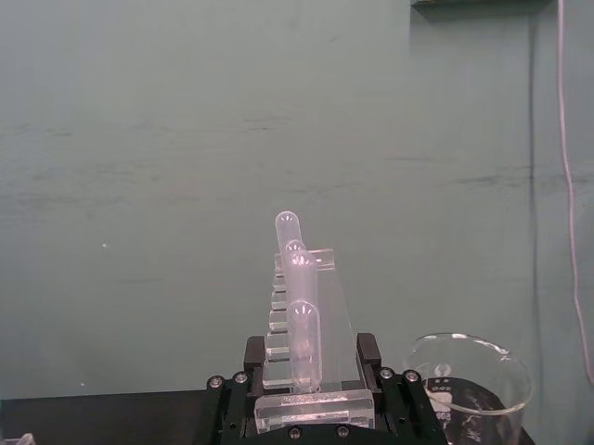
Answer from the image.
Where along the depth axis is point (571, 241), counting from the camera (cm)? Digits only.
76.0
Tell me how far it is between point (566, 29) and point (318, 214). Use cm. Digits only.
54.7
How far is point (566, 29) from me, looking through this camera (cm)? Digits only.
63.7
